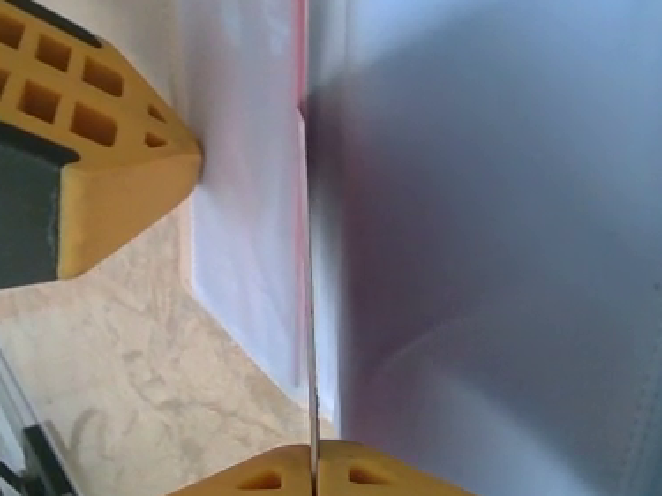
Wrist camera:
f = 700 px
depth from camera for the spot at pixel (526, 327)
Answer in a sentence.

The spot at pixel (526, 327) sits about 10.5 centimeters away.

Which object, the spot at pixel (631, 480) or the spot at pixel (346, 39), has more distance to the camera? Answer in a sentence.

The spot at pixel (346, 39) is deeper.

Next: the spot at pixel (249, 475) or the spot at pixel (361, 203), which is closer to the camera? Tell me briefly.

The spot at pixel (249, 475), I think.

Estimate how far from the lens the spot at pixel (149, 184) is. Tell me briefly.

Close to 15.4 centimeters.

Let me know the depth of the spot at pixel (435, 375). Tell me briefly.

Somewhere near 12.5 centimeters.

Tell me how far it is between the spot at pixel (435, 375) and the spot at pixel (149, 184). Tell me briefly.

About 7.6 centimeters apart.

